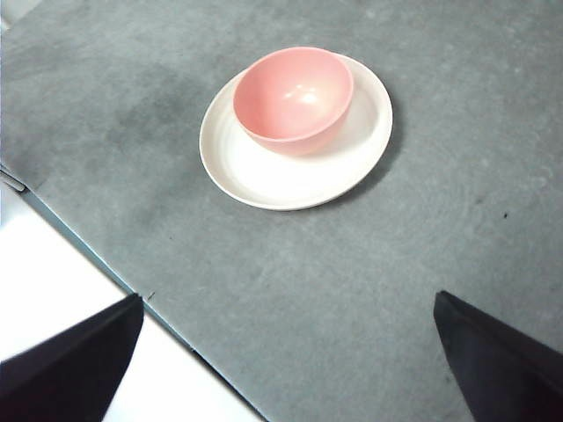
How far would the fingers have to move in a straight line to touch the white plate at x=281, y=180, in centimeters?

Approximately 28.6 cm

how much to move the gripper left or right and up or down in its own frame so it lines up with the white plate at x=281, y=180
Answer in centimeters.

Left 0.7 cm, then down 4.6 cm

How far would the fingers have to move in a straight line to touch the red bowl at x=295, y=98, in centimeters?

Approximately 34.8 cm

